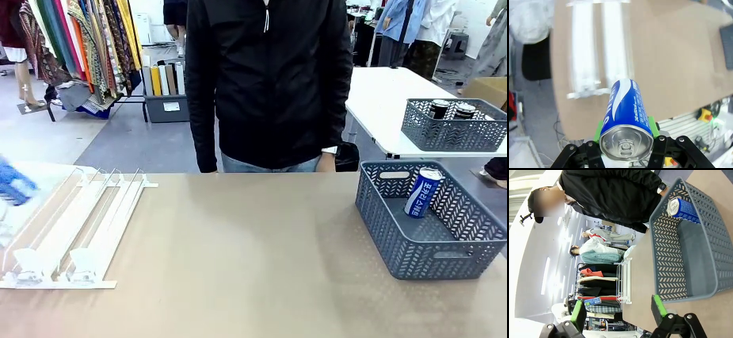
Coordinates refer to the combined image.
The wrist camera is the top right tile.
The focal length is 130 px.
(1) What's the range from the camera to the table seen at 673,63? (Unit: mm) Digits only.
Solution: 503
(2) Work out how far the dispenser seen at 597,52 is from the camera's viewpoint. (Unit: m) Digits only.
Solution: 0.436
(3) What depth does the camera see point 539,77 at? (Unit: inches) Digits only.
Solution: 33.2
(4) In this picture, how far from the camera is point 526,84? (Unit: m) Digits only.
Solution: 1.165
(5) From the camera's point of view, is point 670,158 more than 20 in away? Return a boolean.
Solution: true
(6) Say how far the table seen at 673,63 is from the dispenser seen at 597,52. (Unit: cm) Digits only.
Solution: 31.4
